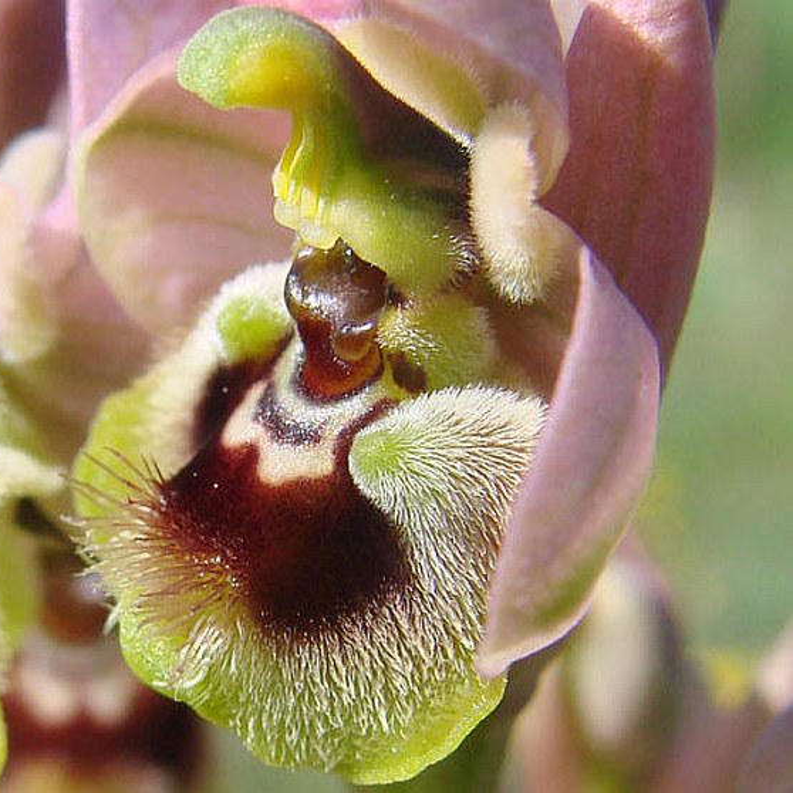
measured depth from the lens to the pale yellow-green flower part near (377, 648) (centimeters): 5.7
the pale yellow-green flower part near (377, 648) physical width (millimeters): 11
